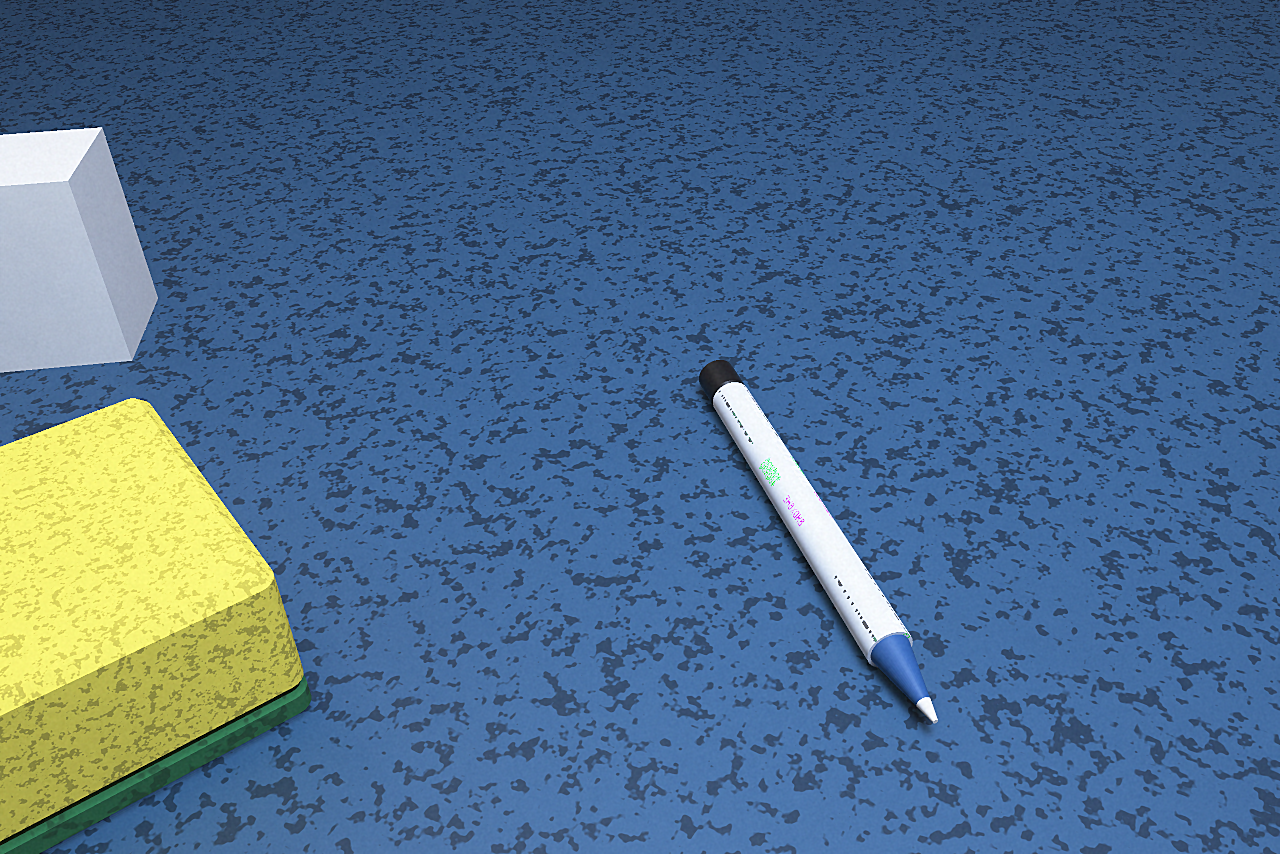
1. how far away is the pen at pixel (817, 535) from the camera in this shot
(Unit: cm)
23.3 centimeters
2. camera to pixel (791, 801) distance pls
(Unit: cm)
19.4 centimeters
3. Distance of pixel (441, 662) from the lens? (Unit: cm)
22.0 centimeters
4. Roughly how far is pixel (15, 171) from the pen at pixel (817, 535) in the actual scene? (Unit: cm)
21.4 centimeters
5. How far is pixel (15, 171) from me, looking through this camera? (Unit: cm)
28.2 centimeters
